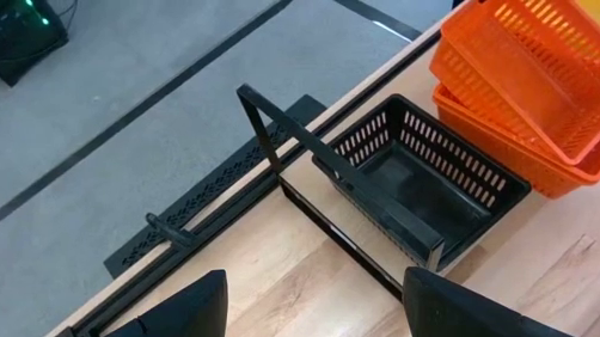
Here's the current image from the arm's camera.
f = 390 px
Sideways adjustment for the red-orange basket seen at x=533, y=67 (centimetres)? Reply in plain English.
Compared with the fingertips, the red-orange basket seen at x=533, y=67 sits off to the side by 23.5 cm to the right.
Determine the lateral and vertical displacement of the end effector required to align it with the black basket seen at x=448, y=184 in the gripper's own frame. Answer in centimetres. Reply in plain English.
Aligning the claw with the black basket seen at x=448, y=184 in the gripper's own frame takes 16.2 cm to the right and 4.6 cm down.
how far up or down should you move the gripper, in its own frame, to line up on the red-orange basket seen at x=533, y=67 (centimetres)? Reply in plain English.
For the arm to point straight at the red-orange basket seen at x=533, y=67, its up/down shift in the gripper frame is 6.7 cm up.
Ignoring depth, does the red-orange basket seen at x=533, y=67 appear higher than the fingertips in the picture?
Yes.
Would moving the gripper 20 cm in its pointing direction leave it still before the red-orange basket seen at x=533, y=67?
yes
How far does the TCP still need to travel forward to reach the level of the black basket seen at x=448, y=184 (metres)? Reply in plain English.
The fingertips would draw level with the black basket seen at x=448, y=184 after a forward move of 0.286 m.
